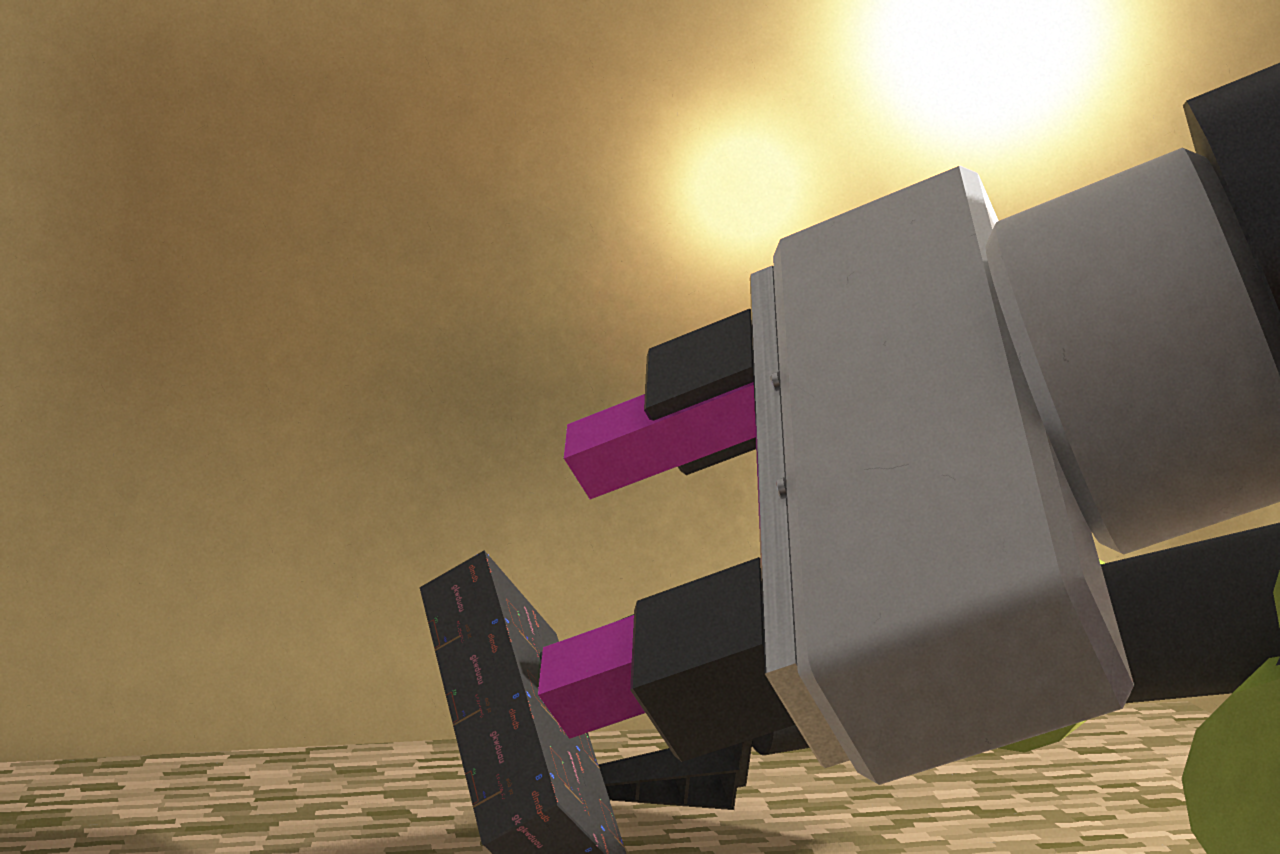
Input: Which is nearer in depth, the spot at (715,526) or the box at (509,722)?
(A) the box at (509,722) (B) the spot at (715,526)
Output: (A) the box at (509,722)
Input: Along the viewing direction, how far away is the spot at (110,144)?
(A) 17.8 ft (B) 11.7 ft
Output: (B) 11.7 ft
Input: How much farther off is the spot at (524,347) than the spot at (1176,819)?
(A) 4.0 ft (B) 8.2 ft (C) 16.9 ft
Output: (B) 8.2 ft
Input: From the camera, how far is the spot at (979,30)?
(A) 19.1 ft (B) 12.0 ft (C) 7.6 ft
Output: (B) 12.0 ft
Input: Which one is closer up, the spot at (883,45) or the spot at (744,793)?
(A) the spot at (883,45) (B) the spot at (744,793)
Output: (B) the spot at (744,793)
